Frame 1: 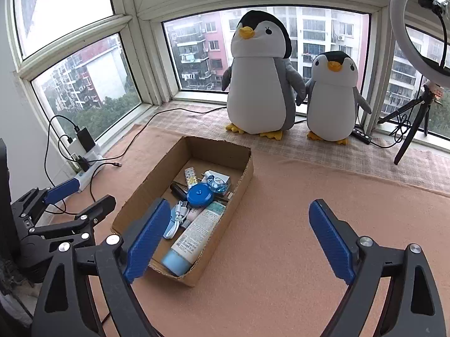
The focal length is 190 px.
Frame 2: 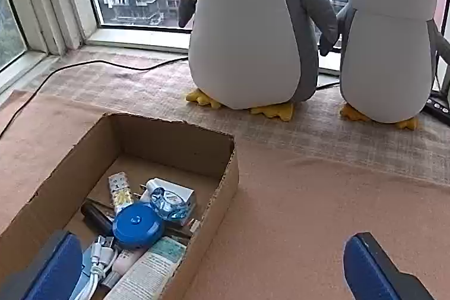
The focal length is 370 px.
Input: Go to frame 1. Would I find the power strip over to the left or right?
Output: Right
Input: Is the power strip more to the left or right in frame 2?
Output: Right
